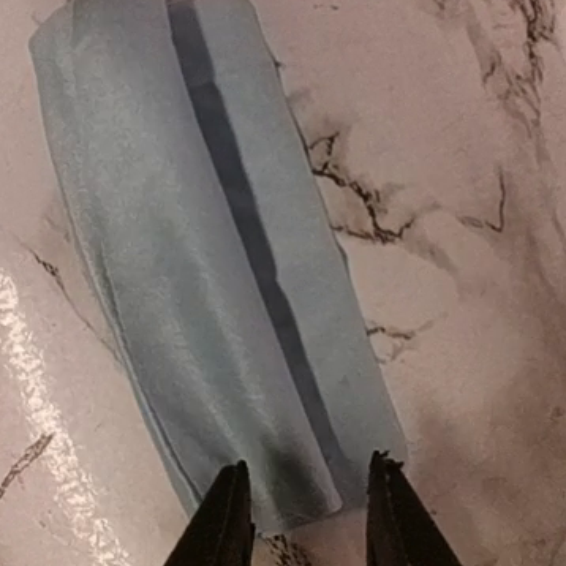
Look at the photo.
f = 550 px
How would the gripper need to translate, in its own coordinates, for its tips to touch the pale blue cloth at (215, 263) in centimeters?
left by 2.0, up by 2.8, forward by 3.7
